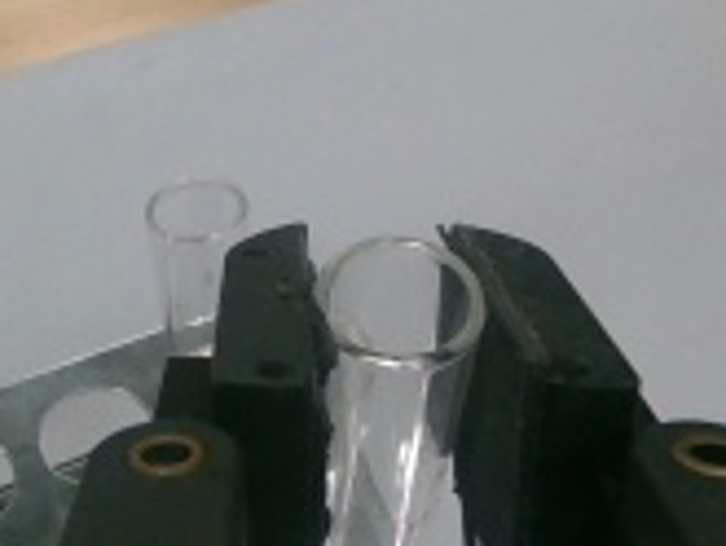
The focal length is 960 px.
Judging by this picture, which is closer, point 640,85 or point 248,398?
point 248,398

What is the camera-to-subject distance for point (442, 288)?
95 mm

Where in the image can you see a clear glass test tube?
(389, 429)

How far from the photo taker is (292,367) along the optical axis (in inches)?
3.28

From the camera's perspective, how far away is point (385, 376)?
8.7 cm

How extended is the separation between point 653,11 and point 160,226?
326 mm

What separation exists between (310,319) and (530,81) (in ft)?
0.95

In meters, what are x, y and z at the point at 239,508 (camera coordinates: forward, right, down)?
(0.069, -0.009, 0.017)

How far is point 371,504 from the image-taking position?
95 mm

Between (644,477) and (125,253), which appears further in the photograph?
(125,253)

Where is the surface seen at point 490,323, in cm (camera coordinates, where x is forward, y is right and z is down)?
(9.1, 1.2, 0.5)

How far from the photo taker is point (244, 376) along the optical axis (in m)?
0.08

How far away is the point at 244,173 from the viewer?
31.3cm

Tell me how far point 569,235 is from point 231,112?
0.12m

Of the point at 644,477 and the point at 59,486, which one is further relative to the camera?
the point at 59,486

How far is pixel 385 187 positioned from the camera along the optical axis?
0.32 meters

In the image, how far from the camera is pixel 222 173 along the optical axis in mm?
312

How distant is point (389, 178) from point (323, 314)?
0.753 ft
